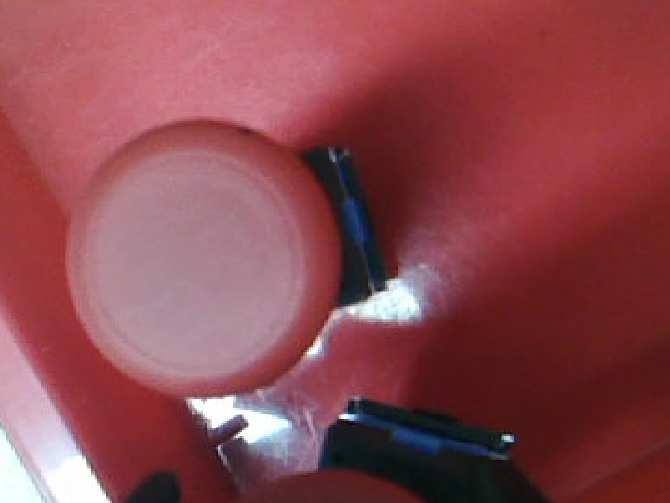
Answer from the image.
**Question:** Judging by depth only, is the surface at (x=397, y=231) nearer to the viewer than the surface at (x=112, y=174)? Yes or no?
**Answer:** no

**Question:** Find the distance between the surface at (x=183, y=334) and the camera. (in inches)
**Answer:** 4.9

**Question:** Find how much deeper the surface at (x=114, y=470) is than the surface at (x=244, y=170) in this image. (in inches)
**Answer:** 2.2

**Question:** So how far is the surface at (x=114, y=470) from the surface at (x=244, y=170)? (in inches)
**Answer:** 3.3

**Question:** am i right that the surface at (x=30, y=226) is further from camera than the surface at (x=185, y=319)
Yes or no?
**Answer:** yes

